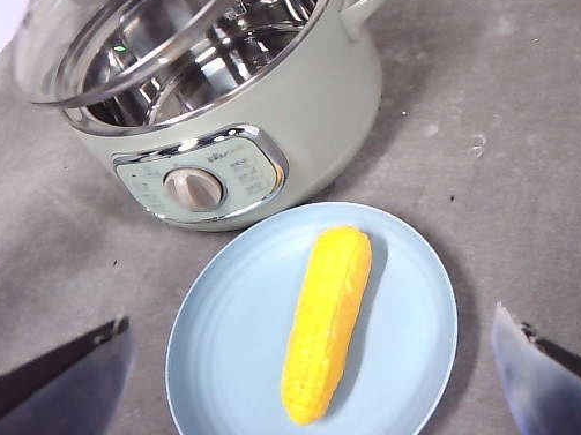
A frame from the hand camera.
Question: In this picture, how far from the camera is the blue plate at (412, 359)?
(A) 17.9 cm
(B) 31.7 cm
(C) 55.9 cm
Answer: B

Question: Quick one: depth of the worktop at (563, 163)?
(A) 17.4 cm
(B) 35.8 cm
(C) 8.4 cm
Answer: B

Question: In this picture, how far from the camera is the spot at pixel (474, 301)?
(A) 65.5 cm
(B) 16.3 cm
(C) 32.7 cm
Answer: C

